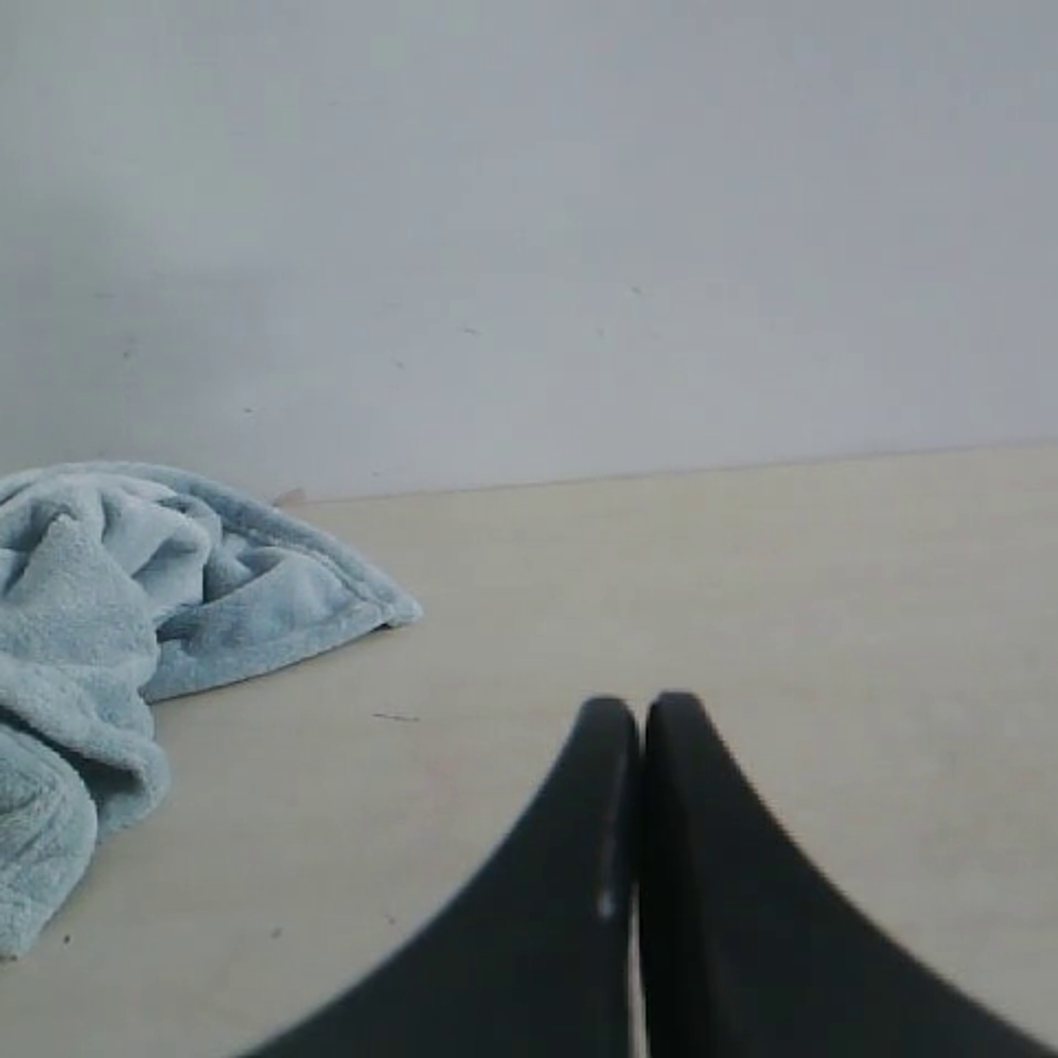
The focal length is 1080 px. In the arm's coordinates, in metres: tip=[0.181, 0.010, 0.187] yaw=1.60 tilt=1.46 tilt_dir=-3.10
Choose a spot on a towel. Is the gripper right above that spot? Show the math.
Towel: pixel (78, 594)
Spot straight below the gripper: below the image
Gap right in the image ≈ -0.227 m
Gap up in the image ≈ 0.266 m
Image right, in the arm's axes = (cos(yaw), sin(yaw)) = (cos(1.60), sin(1.60)) = (-0.029, 1.000)
Image up, in the arm's axes = (-sin(yaw), cos(yaw)) = (-1.000, -0.029)
Move = gap right × image right + gap up × image up = -0.227 × (-0.029, 1.000) + 0.266 × (-1.000, -0.029) = (-0.259, -0.235) m
Target = tip + move = (0.181, 0.010) + (-0.259, -0.235) = (-0.078, -0.225) m
Distance to move = √((-0.259)² + (-0.235)²) = 0.350 m
Lined up (within 0.02 m)? 0.350 ≥ 0.02, so no
